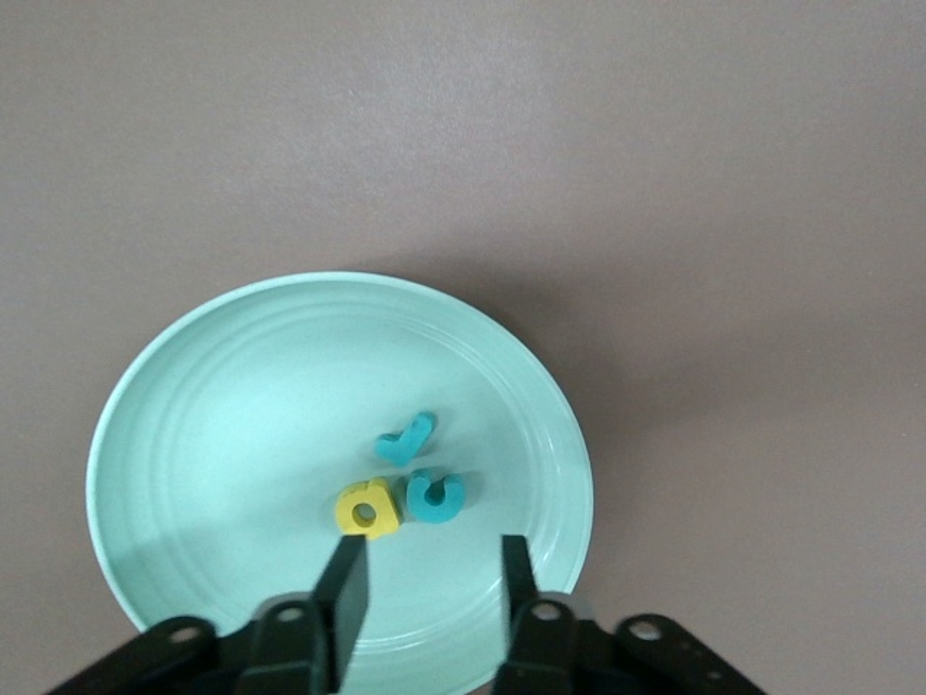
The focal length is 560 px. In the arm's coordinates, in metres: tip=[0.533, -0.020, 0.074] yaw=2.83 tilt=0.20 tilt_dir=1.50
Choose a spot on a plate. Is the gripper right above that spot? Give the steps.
Plate: at (236, 427)
Where the gripper would land: (434, 451)
Offset right in the picture: about -0.080 m
Offset up in the picture: about 0.014 m
Picture right, in the arm's axes = (cos(yaw), sin(yaw)) = (cos(2.83), sin(2.83)) = (-0.952, 0.307)
Picture up, in the arm's axes = (-sin(yaw), cos(yaw)) = (-0.307, -0.952)
Move = offset right * picture right + offset up * picture up = -0.080 * (-0.952, 0.307) + 0.014 * (-0.307, -0.952) = (0.072, -0.038) m
Target = tip + move = (0.533, -0.020) + (0.072, -0.038) = (0.605, -0.058) m
Length of the move = sqrt(0.072^2 + (-0.038)^2) = 0.081 m
Lined up (within 0.02 m)? 0.081 >= 0.02, so no
